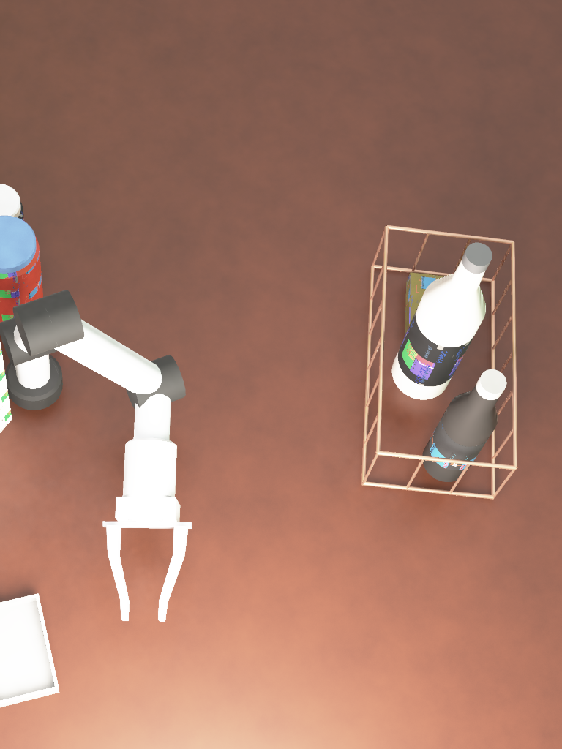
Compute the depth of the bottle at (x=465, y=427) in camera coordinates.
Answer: approx. 1.54m
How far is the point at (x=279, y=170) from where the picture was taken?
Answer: approx. 1.84m
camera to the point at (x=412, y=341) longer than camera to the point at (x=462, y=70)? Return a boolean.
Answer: false
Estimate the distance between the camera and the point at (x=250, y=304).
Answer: approx. 1.75m
